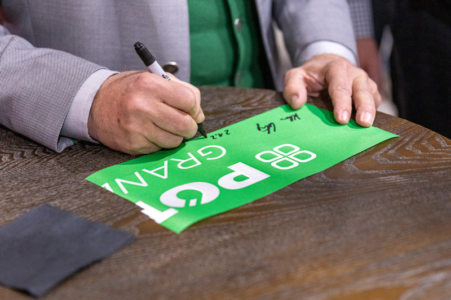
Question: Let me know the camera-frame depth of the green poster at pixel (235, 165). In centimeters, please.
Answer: 58.6 cm

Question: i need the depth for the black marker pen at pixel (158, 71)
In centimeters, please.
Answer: 64.5 cm

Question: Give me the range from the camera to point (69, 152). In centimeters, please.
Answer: 63.6 cm

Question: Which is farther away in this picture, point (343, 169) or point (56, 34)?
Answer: Point (56, 34)

